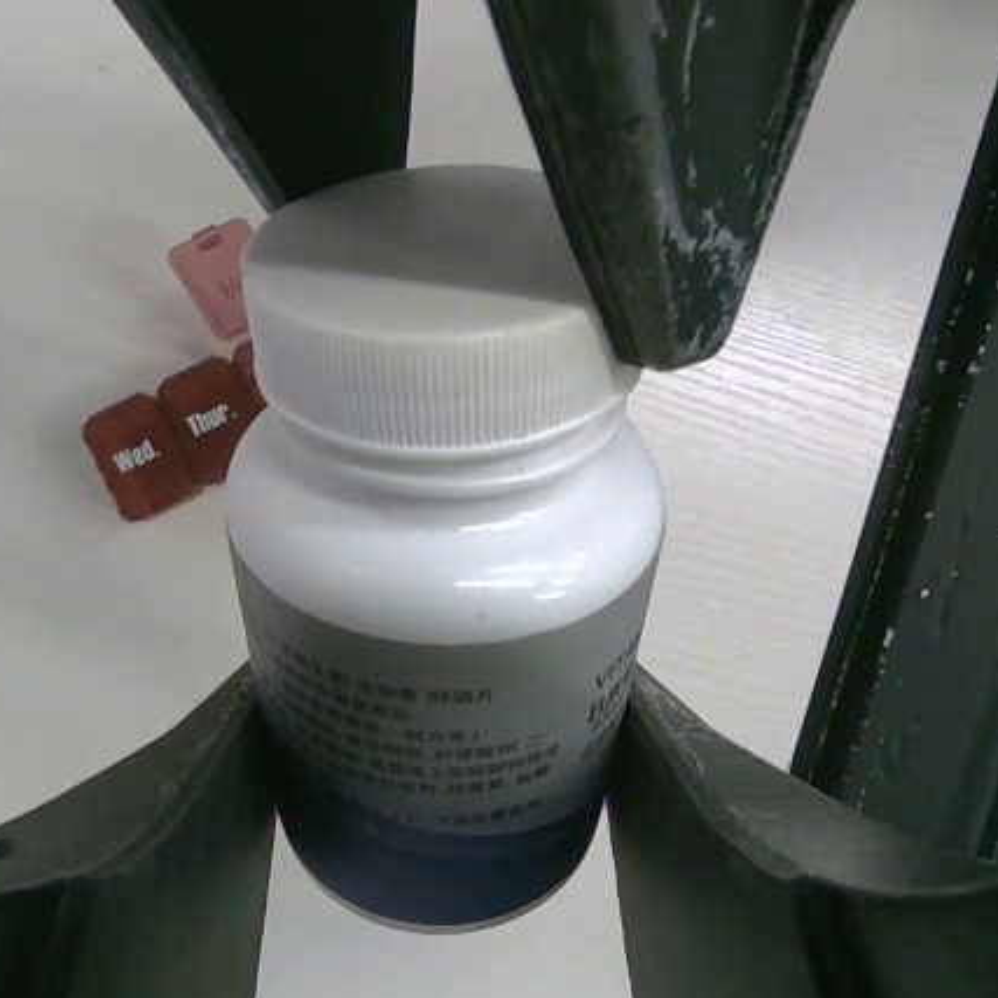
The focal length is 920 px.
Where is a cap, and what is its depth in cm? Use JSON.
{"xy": [424, 321], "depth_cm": 7.8}
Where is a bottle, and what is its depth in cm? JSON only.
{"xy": [445, 501], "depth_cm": 8.9}
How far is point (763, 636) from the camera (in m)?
0.336
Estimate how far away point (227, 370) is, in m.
0.310
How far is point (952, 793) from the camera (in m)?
0.336
